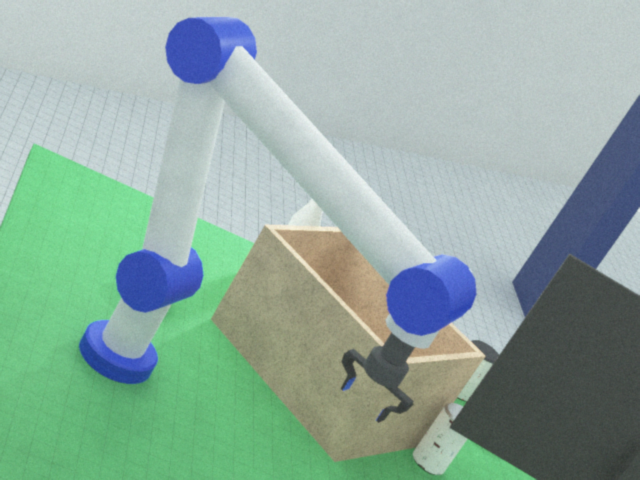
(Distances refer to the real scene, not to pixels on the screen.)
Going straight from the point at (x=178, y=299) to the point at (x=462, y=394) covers 80 centimetres.
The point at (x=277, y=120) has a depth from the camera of 190 centimetres.
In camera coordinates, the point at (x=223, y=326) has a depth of 240 centimetres.
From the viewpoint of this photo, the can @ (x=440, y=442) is 232 centimetres away.
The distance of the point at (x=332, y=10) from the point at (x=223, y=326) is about 317 centimetres.
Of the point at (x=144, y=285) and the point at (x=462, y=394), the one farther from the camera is the point at (x=462, y=394).
